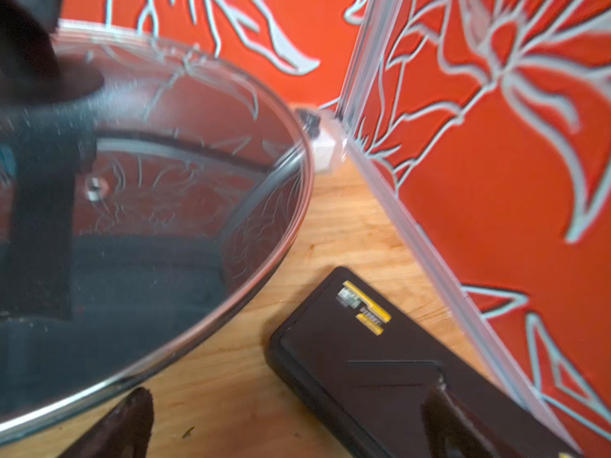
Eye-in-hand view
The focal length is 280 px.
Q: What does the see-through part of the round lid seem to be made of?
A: Glass
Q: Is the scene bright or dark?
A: Bright
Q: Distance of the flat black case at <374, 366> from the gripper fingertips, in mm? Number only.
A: 96
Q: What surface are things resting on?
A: A light wooden surface
